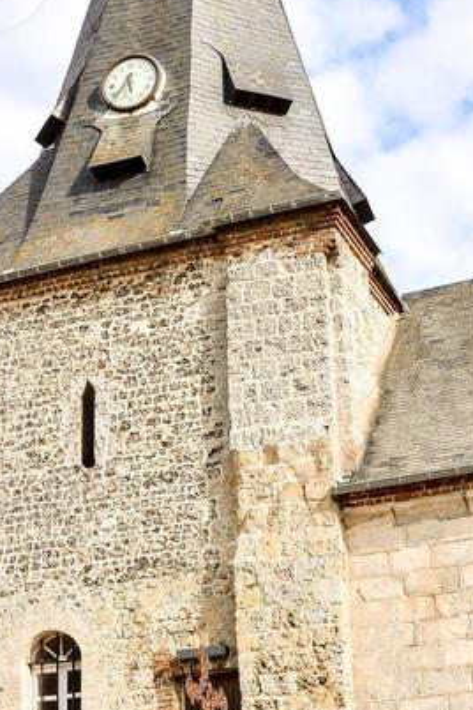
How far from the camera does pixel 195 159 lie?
1852 cm

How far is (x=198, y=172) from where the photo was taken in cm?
1837

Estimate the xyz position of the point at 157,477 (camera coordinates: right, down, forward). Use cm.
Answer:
(-102, 160, 1669)

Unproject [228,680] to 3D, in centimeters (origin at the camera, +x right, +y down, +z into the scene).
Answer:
(-10, 399, 1556)

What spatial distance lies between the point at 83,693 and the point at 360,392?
532 centimetres

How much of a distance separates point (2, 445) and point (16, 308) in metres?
2.00

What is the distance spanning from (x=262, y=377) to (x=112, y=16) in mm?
7765

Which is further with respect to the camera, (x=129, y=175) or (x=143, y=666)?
(x=129, y=175)

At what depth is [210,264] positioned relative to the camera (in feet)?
56.7

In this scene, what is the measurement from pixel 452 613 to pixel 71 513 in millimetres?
5239

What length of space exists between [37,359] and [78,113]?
4.46m

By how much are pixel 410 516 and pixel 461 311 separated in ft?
16.3

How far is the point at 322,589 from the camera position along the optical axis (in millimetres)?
15242

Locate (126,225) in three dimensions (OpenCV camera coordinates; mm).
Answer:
(-1541, -1818, 18163)

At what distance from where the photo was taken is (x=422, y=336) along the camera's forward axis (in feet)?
62.9

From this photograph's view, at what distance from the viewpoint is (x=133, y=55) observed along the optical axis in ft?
66.3

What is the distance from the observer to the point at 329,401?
15926 mm

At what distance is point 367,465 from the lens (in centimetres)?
1628

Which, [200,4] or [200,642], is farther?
[200,4]

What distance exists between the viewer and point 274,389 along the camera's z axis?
16.2 meters
